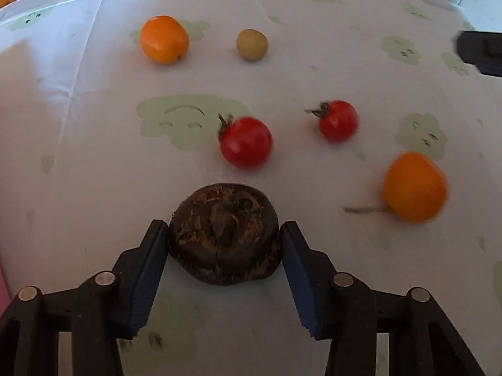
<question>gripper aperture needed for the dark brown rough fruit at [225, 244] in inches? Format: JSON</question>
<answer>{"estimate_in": 1.9}</answer>
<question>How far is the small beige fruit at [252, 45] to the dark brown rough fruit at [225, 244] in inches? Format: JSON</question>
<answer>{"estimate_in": 5.8}</answer>
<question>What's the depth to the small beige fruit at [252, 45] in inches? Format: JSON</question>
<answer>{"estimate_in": 7.4}</answer>
